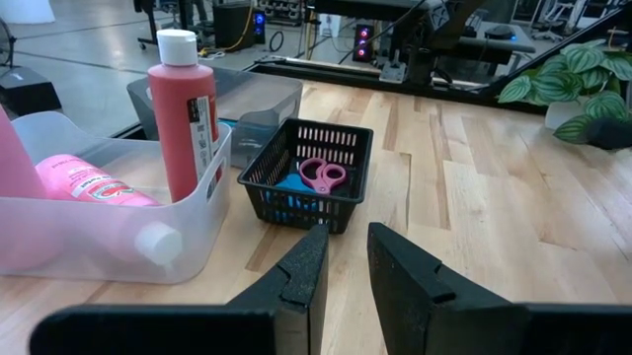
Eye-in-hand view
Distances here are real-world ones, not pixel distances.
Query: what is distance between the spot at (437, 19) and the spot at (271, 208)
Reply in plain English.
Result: From the spot at (437, 19) to the spot at (271, 208) it is 19.8 in.
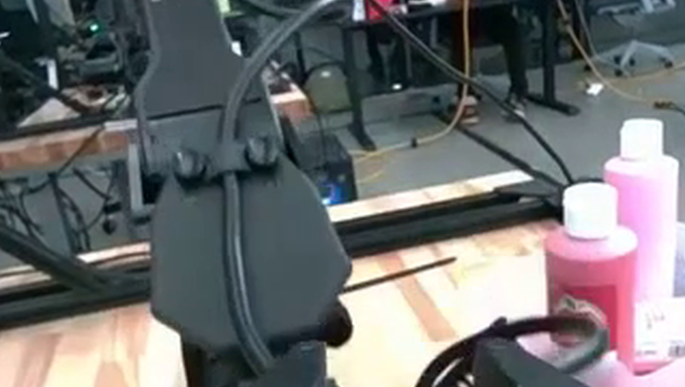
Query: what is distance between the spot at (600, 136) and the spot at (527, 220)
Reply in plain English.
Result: From the spot at (600, 136) to the spot at (527, 220) it is 134.0 in.
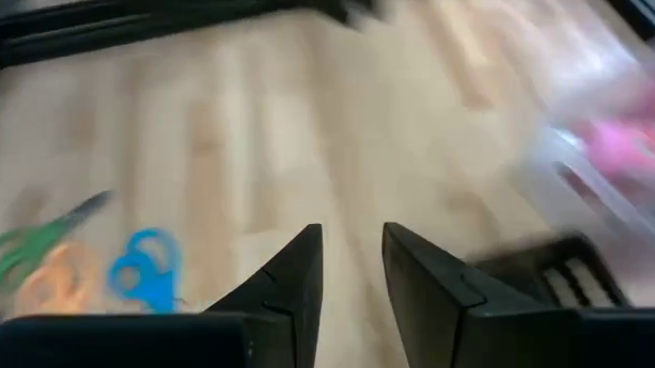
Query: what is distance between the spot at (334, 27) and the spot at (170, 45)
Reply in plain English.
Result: From the spot at (334, 27) to the spot at (170, 45) it is 7.9 in.
